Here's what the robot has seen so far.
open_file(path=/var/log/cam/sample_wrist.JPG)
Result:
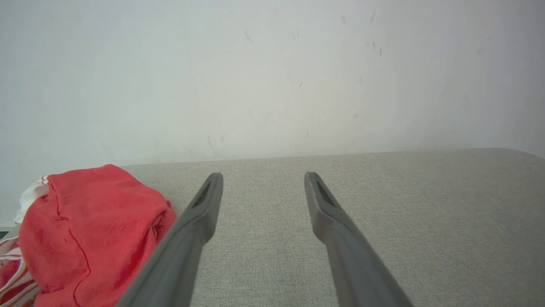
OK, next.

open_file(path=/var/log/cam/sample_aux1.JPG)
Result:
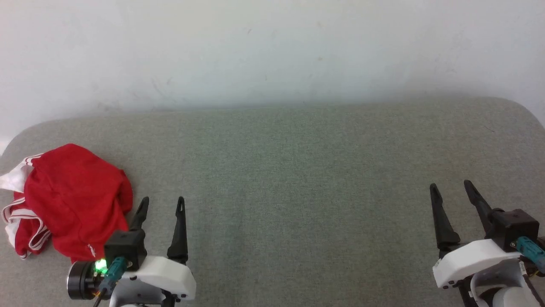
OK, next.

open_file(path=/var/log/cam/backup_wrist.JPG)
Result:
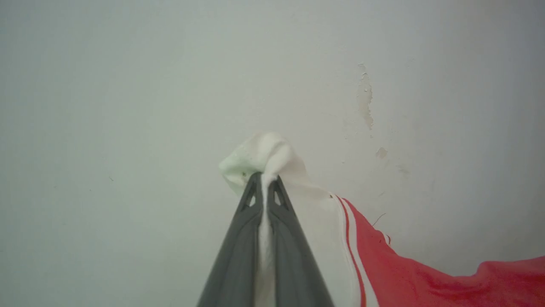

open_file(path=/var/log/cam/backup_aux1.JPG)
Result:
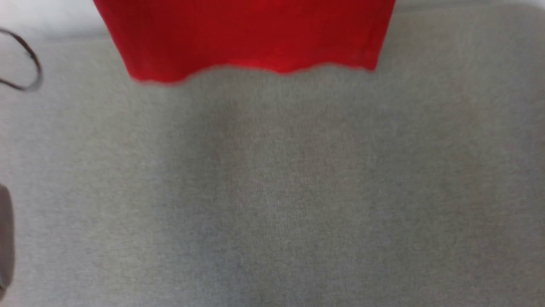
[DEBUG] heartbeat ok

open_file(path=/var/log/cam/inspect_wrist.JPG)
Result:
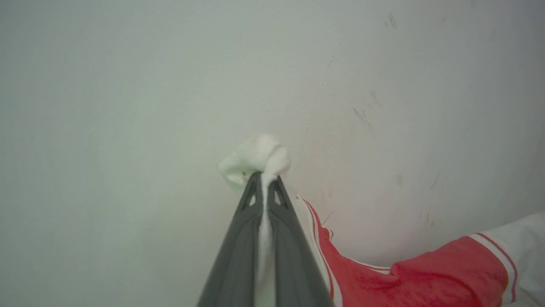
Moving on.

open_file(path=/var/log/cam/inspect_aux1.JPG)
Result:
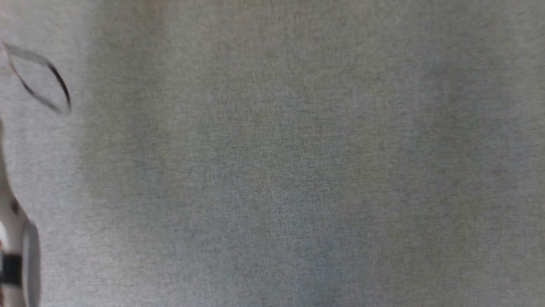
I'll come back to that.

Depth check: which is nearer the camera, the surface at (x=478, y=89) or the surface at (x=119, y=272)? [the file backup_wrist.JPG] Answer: The surface at (x=119, y=272) is closer.
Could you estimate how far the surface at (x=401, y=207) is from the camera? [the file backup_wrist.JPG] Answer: Depth: 30.5 cm.
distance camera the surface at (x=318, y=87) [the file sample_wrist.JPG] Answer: 50.7 cm, roughly.
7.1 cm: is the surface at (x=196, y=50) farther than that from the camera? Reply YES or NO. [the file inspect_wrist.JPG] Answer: YES
